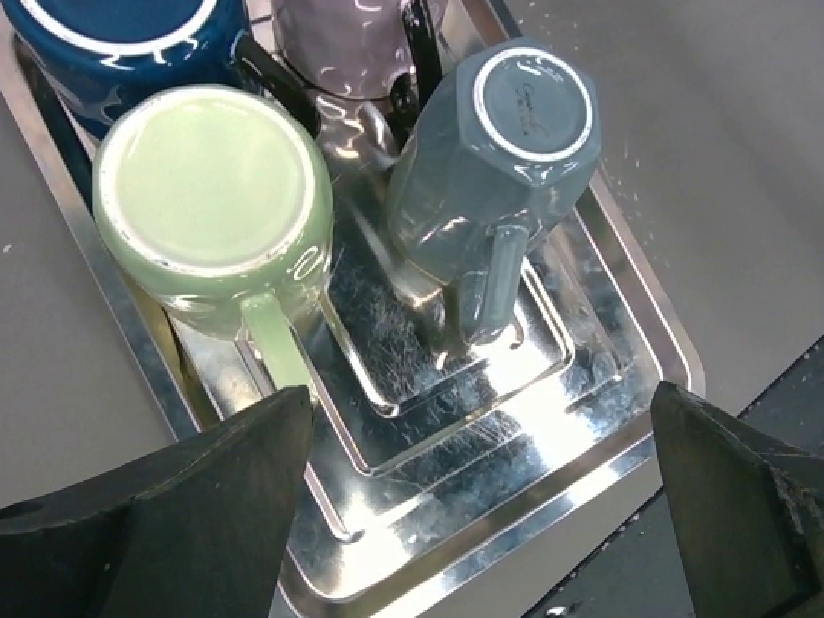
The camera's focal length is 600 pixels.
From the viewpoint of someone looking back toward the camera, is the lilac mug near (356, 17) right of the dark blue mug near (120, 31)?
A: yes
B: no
B
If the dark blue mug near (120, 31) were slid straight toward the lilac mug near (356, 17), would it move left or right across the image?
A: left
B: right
B
